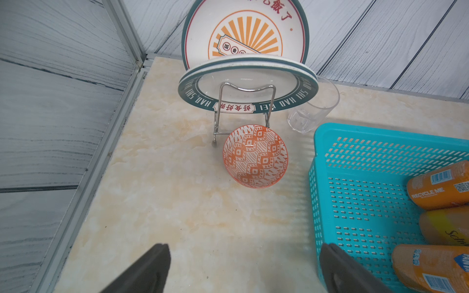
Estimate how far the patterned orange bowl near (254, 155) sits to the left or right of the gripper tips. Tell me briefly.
Estimate: 3 centimetres to the right.
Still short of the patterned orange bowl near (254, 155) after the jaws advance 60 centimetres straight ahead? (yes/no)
no
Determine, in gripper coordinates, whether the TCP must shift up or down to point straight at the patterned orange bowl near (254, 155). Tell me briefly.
Shift down.
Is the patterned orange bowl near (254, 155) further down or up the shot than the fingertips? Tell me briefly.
In the shot, the patterned orange bowl near (254, 155) appears further up.
